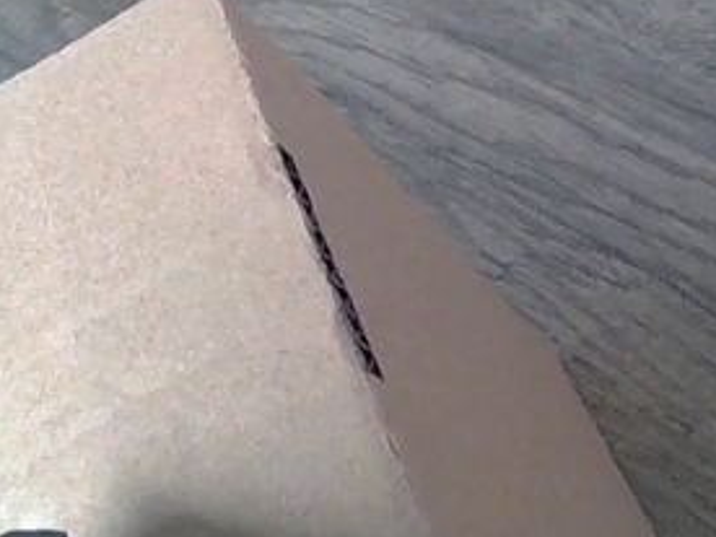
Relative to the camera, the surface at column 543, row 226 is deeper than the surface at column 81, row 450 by 18.8 cm.
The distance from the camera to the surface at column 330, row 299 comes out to 10.2 cm.
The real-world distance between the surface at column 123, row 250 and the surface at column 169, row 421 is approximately 2.2 cm.
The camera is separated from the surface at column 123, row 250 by 11.5 cm.
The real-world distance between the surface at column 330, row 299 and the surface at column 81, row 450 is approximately 3.1 cm.
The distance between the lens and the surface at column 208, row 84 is 12.0 cm.
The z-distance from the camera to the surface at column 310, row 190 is 11.5 cm.
